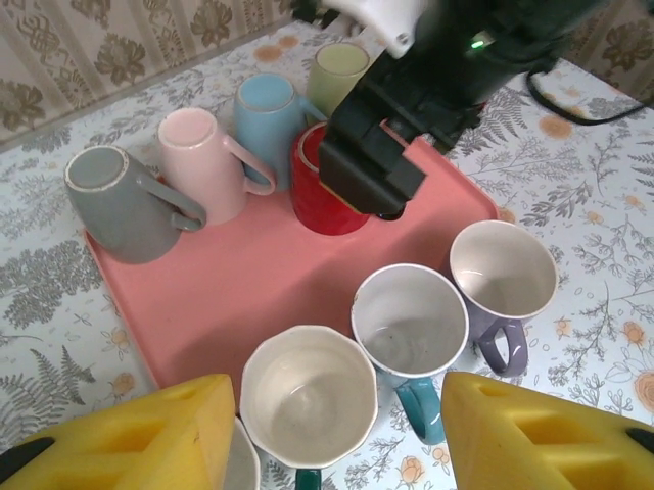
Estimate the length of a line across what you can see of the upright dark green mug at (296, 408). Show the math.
Real size: about 8.2 cm
Opposite edges: (258, 446), (359, 346)
Size in the image = sqrt((359 - 258)^2 + (446 - 346)^2) = 142 px
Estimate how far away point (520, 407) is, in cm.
7.1
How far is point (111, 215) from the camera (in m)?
0.338
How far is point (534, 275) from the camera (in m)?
0.336
